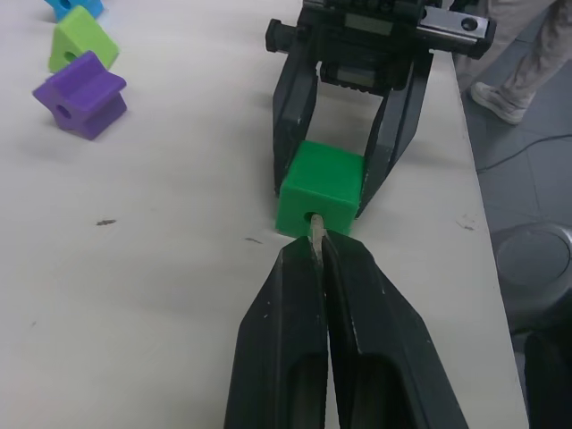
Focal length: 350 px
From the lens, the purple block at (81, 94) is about 16.4 centimetres away.
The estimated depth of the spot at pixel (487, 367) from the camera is 12.0 centimetres.
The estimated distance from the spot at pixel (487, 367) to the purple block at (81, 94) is 20.3 centimetres.
